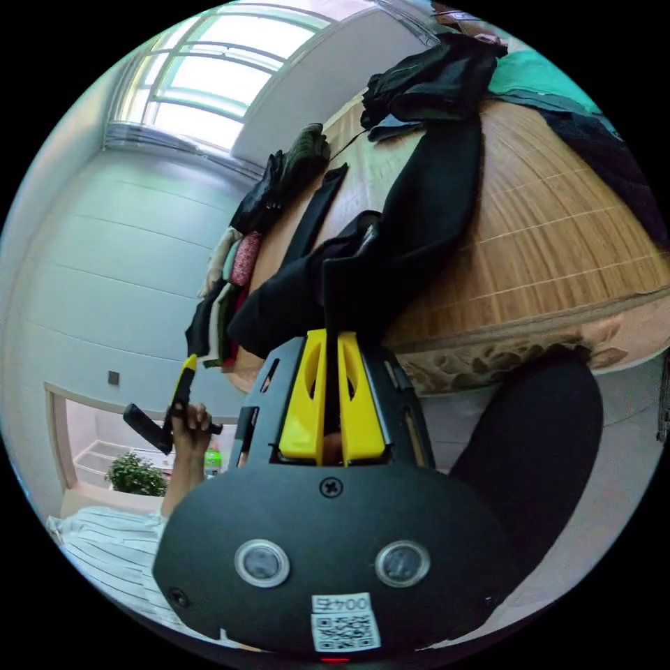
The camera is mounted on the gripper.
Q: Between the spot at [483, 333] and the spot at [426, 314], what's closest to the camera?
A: the spot at [483, 333]
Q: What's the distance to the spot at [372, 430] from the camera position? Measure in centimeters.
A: 6.5 centimeters
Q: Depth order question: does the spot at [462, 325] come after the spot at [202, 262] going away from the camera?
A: nope
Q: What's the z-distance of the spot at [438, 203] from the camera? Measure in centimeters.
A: 21.0 centimeters
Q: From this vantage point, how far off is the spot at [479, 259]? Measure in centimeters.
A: 18.2 centimeters
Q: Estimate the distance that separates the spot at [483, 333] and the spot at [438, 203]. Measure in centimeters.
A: 18.8 centimeters
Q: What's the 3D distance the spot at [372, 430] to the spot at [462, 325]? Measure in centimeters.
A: 18.8 centimeters
